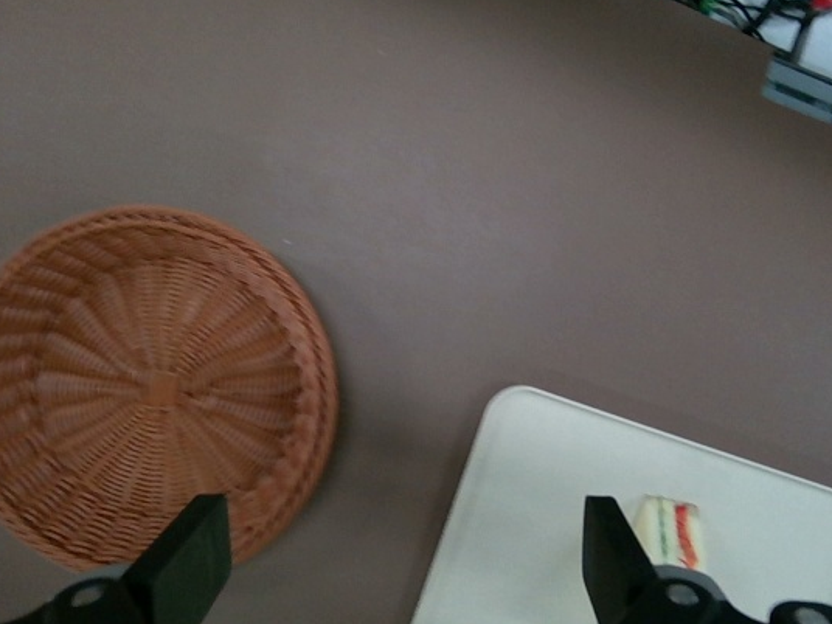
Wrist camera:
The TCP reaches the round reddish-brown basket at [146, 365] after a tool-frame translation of 0.242 m to the left, 0.048 m down and 0.330 m forward.
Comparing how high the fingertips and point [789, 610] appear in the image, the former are higher.
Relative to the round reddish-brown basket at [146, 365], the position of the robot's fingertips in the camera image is lower.
